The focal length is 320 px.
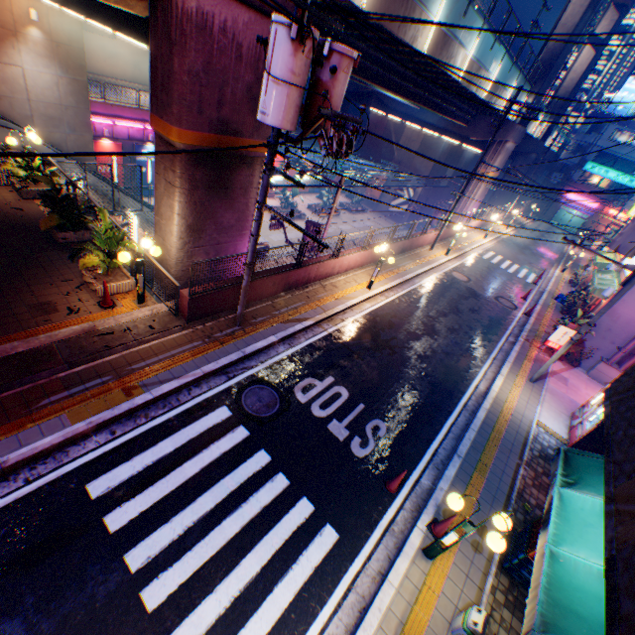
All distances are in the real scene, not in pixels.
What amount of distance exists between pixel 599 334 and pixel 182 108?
18801mm

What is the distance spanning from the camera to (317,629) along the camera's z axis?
5488 millimetres

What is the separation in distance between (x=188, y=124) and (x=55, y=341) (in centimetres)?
637

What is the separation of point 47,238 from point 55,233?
420 millimetres

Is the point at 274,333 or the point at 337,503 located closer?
the point at 337,503

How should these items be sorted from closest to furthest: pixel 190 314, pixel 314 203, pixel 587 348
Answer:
pixel 190 314 < pixel 587 348 < pixel 314 203

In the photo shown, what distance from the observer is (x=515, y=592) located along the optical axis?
6.71m

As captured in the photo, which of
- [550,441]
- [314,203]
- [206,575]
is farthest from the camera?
[314,203]

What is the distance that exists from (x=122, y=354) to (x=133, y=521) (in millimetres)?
4145

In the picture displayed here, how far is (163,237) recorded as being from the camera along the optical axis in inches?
406

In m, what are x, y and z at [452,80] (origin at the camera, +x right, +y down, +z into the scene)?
(8.28, -14.48, 19.42)

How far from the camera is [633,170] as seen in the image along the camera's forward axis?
4662 cm

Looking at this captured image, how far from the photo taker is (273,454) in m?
7.70

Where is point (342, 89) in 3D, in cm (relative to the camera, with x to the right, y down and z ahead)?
(53, -478, 667)

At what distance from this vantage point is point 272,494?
6.99 metres

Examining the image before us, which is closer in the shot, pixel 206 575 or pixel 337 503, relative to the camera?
pixel 206 575

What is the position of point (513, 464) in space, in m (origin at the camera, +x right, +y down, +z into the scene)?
(5.82, 4.38, 9.44)

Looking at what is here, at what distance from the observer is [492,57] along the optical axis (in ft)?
62.5

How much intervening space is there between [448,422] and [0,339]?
1244 cm

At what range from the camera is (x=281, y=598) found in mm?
5664

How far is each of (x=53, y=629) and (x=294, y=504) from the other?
162 inches

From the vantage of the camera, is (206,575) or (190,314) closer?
(206,575)

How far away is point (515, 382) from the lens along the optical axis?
42.3 feet
